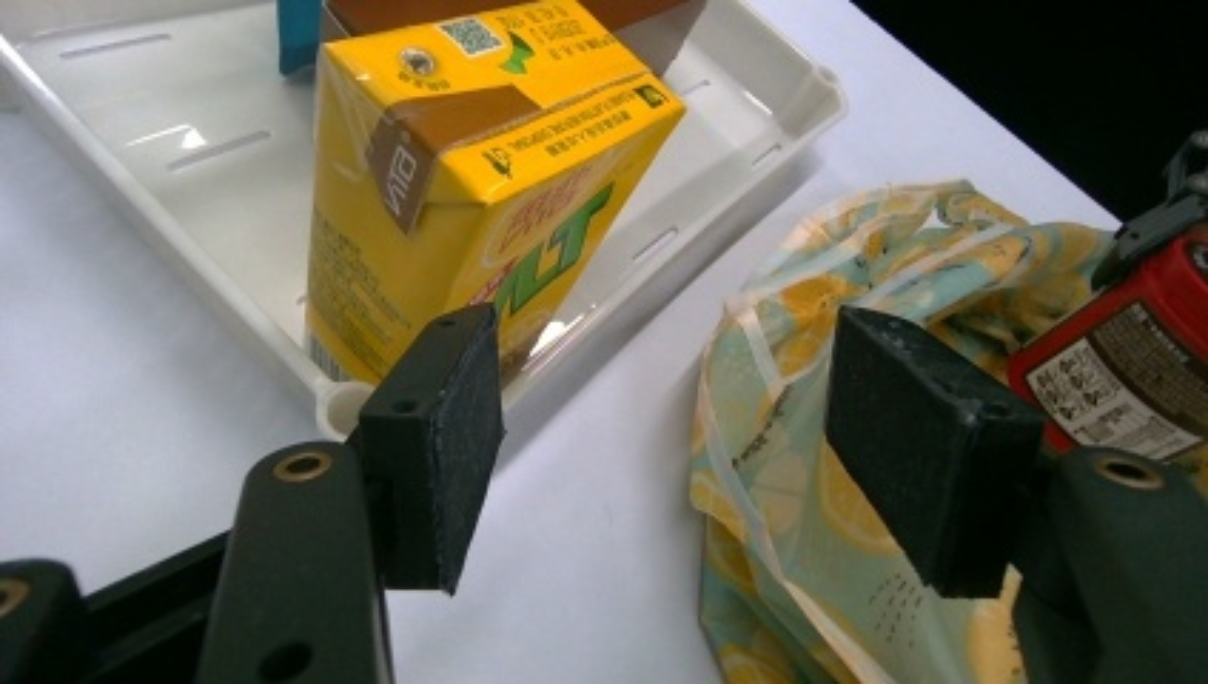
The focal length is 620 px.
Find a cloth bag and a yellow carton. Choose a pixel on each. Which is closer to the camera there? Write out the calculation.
Cloth bag: pixel (819, 608), depth ≈ 16.1 cm
Yellow carton: pixel (497, 118), depth ≈ 11.0 cm
Comparison: 11.0 < 16.1
Closer to the camera: yellow carton
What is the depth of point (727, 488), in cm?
17.8
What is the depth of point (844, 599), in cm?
15.8
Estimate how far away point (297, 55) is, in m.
0.228
